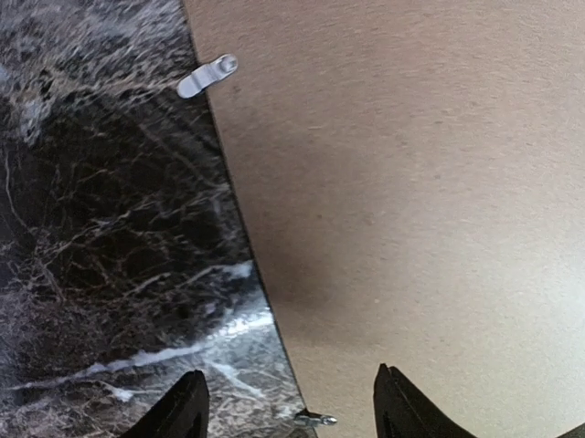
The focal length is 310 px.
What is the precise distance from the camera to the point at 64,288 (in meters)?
0.087

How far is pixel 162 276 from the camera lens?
0.105 metres

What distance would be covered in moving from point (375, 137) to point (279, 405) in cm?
13.0

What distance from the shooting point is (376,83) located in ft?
0.329

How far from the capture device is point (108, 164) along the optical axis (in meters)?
0.092

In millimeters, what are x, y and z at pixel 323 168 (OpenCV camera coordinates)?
(14, -19, 111)

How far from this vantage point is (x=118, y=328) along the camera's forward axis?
0.098 meters

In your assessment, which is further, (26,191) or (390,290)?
(390,290)

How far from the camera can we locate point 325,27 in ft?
0.318

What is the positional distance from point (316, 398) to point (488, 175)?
0.131 m

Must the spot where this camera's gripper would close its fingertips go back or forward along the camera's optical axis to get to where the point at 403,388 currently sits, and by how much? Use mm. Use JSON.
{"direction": "back", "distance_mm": 20}

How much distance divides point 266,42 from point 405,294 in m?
0.112

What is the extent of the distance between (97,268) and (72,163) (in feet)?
0.119

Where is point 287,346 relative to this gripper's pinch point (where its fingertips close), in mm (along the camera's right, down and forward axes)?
(-1, 3, 41)

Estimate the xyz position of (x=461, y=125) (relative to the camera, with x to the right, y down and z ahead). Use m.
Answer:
(0.065, -0.035, 0.099)

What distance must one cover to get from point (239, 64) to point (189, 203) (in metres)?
0.054

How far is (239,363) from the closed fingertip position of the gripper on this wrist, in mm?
39

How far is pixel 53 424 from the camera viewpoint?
0.274 feet

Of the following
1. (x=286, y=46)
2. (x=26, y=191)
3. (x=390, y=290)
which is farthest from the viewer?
(x=390, y=290)

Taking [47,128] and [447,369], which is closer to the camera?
[47,128]

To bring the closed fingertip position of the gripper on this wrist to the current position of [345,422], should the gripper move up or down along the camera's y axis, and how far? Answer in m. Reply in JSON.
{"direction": "down", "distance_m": 0.059}

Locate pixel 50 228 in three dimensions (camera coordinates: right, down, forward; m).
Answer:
(-0.077, 0.003, 0.084)

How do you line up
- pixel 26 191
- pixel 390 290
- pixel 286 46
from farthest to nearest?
1. pixel 390 290
2. pixel 286 46
3. pixel 26 191

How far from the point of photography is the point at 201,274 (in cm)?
11.2

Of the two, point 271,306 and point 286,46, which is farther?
point 271,306

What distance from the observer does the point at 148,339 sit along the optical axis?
0.340 feet

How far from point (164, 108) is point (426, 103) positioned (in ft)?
0.304
